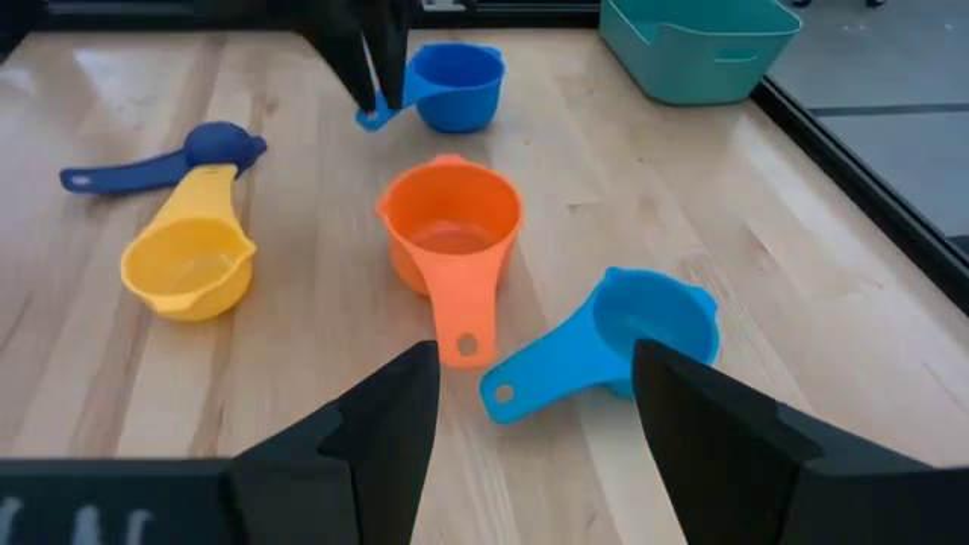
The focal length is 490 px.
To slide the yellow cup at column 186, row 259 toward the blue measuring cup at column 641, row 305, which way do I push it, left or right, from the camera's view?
Right.

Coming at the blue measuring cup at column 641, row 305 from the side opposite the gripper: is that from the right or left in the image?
Right.

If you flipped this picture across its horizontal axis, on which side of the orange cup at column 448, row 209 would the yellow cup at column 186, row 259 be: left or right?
Left.

